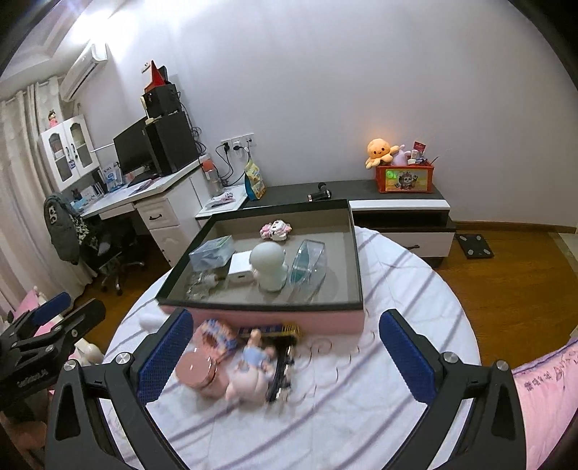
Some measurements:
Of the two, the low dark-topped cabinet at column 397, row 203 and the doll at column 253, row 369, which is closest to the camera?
It looks like the doll is nearer.
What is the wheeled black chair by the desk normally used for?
It is normally used for sitting at the desk.
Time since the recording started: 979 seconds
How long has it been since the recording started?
It has been 979 seconds since the recording started.
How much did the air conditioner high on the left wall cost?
The photo doesn't show the price of the air conditioner, so I can't tell.
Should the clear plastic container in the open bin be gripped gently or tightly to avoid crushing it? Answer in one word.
Gently
